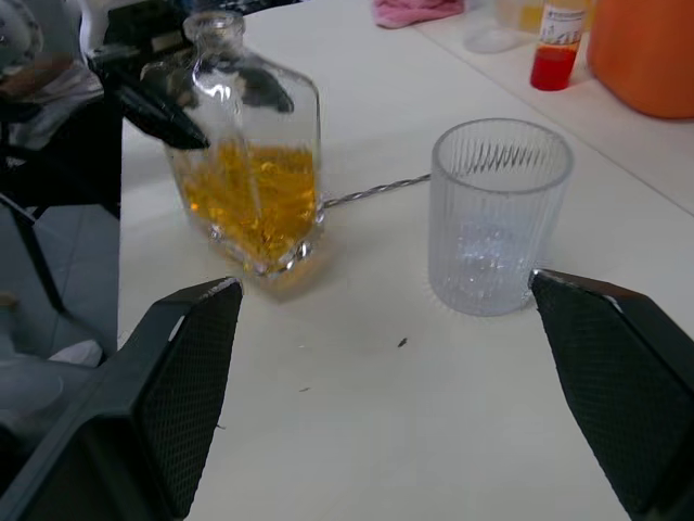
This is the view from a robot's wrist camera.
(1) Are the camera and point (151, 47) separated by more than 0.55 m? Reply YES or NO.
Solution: NO
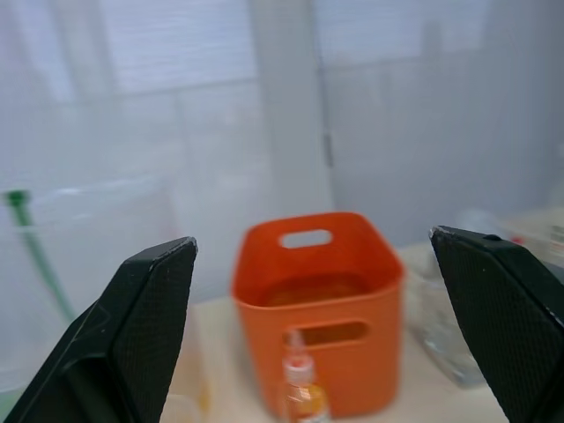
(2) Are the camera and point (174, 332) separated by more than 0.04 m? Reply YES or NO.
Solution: YES
